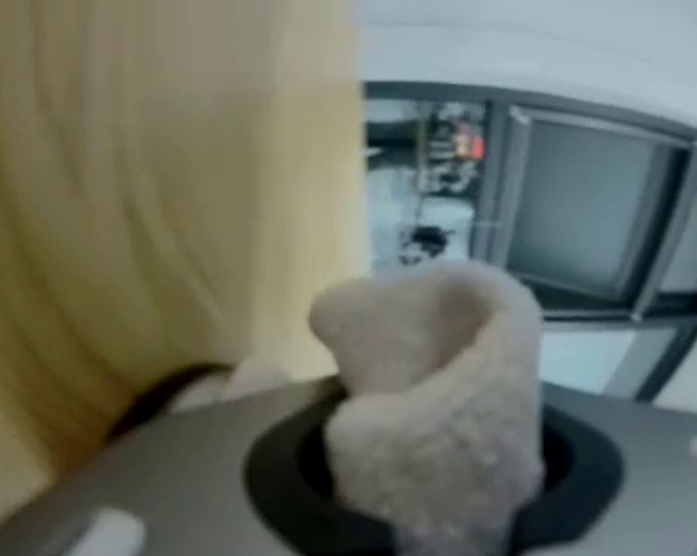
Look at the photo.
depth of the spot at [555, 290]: 109.3 cm
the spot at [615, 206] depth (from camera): 79.5 cm
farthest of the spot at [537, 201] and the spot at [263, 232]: the spot at [537, 201]
